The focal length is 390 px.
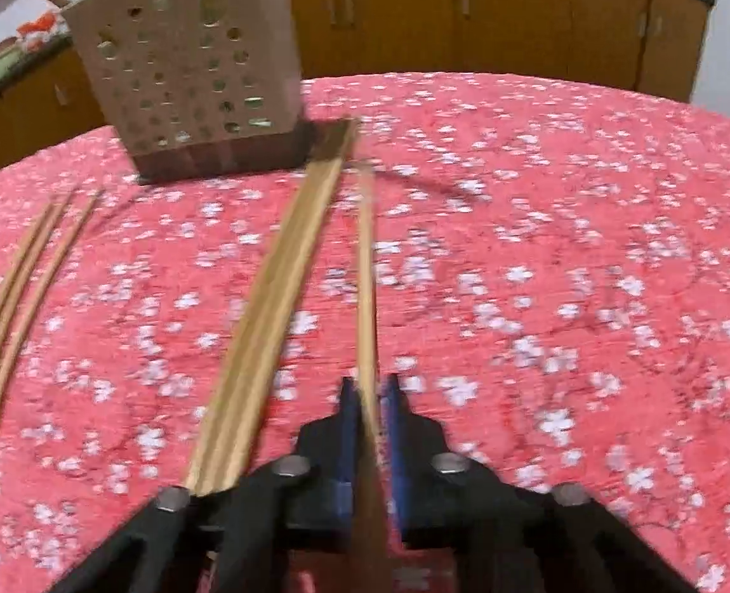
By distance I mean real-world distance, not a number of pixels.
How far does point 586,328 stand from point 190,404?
6.06 inches

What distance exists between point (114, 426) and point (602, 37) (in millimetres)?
1657

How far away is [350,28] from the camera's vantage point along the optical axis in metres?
1.058

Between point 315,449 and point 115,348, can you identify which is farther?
point 115,348

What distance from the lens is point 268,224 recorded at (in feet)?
0.628

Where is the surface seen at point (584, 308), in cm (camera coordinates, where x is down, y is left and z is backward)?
(0.5, -8.9, -14.1)

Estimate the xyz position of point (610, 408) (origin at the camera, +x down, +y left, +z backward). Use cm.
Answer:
(4.0, -8.6, -11.5)

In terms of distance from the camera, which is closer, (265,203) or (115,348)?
(115,348)

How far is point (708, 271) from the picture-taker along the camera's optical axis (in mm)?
145

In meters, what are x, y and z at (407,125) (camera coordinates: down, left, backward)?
(-0.115, -0.028, -0.245)

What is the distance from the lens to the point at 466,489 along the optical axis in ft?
0.224

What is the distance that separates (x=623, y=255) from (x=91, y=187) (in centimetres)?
36.5

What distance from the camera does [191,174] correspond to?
231mm

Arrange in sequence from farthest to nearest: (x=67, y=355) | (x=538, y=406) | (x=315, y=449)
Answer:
(x=67, y=355), (x=538, y=406), (x=315, y=449)

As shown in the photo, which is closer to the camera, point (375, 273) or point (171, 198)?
point (375, 273)

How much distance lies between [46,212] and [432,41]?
4.134 feet

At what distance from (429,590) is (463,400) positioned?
6.4cm

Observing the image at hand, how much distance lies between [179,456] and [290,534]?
0.077 m

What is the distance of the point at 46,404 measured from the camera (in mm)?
134

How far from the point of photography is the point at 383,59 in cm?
115.1

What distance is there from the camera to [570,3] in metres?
0.928

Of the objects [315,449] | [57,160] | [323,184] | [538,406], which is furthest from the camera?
[57,160]

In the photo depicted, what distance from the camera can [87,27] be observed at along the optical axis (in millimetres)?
138
